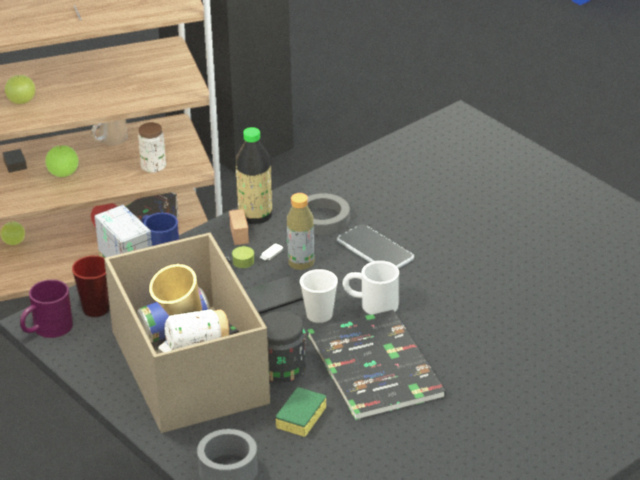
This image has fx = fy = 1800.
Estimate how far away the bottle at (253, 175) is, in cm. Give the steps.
Actual size ≈ 6.5 cm
Edge pixels: (237, 176), (270, 175)
Size in pixels = √((270 - 237)² + (176 - 175)²) = 33 px
Distance = focal length × actual size / size in pixels = 1800 × 6.5 / 33 = 354.5 cm
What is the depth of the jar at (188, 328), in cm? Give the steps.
Actual size ≈ 10.6 cm
Edge pixels: (166, 334), (226, 319)
Size in pixels = √((226 - 166)² + (334 - 319)²) = 62 px
Distance = focal length × actual size / size in pixels = 1800 × 10.6 / 62 = 307.7 cm
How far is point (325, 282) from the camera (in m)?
3.342
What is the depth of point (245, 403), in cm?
313.3
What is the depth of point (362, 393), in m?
3.150
